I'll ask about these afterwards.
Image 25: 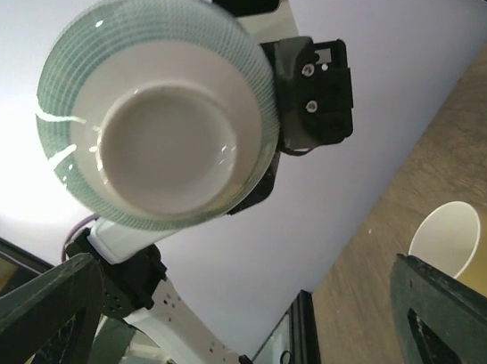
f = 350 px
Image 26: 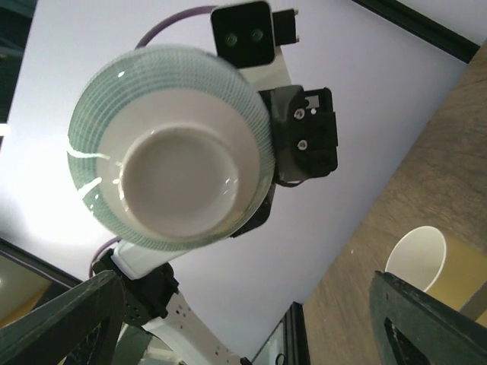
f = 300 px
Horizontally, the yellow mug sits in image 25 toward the right.
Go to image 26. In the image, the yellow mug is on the right.
